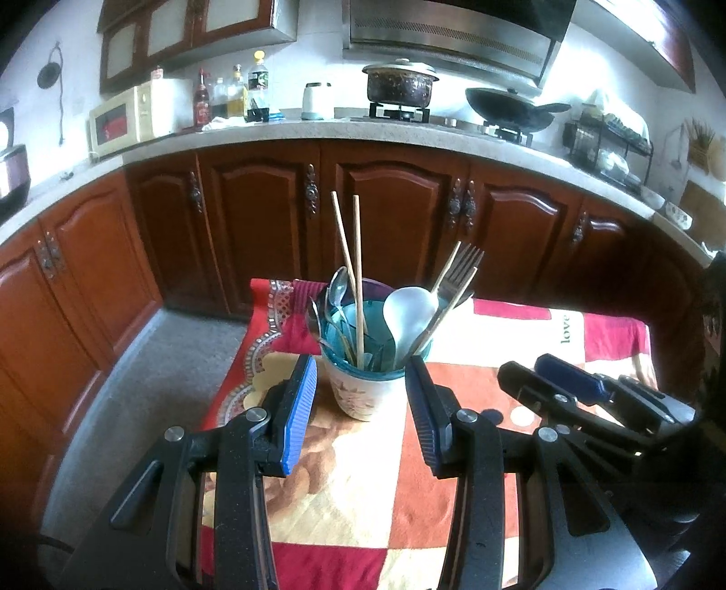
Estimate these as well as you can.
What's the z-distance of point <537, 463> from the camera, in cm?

5.8 centimetres

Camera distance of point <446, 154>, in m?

0.632 metres

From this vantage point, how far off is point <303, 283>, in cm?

45.5 centimetres

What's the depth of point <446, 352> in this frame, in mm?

406 millimetres

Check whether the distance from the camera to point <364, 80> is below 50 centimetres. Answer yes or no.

No

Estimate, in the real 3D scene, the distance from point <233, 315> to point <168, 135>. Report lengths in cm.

87.0 centimetres

